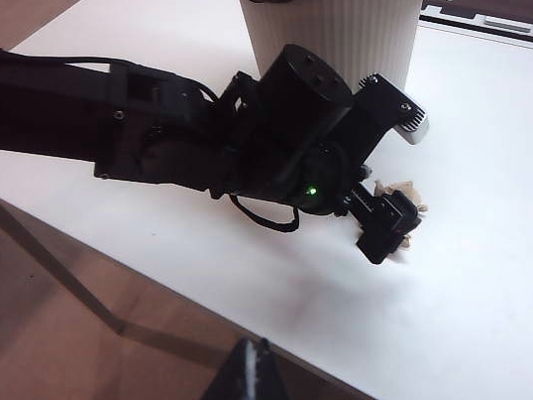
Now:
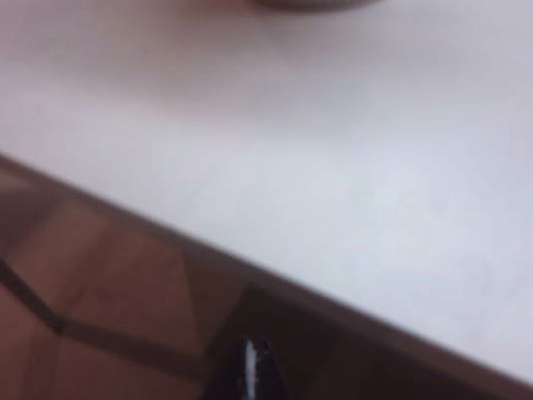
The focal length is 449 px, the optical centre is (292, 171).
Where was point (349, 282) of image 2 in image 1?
[353, 371]
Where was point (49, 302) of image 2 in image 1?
[112, 306]
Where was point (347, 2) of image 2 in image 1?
hidden
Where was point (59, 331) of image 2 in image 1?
[123, 331]
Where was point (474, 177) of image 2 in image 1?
[427, 300]
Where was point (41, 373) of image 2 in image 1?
[111, 366]
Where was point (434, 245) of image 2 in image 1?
[400, 348]
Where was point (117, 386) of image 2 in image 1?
[174, 377]
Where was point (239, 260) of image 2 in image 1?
[292, 355]
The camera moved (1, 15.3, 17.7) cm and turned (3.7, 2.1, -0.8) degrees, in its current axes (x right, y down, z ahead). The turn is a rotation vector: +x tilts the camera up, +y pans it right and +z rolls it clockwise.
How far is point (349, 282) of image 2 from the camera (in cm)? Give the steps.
In image 1: (353, 371)
Lens distortion: small
With the camera's turn undone = (353, 371) rotated by (-3.7, -2.1, 0.8) degrees = (335, 407)
Parallax in y = 407 - 282 = 125 px
Pixels from centre = 407 - 171 = 236 px
Depth = (focal length * move down - pixels from centre * move ahead) / parallax = (449 * 15.3 - 236 * 17.7) / 125 = (6869.7 - 4177.2) / 125 = 2692.5 / 125 = 21.5 cm
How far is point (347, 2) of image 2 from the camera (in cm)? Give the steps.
In image 1: hidden, so can't triangulate
Estimated depth ≈ 41.3 cm
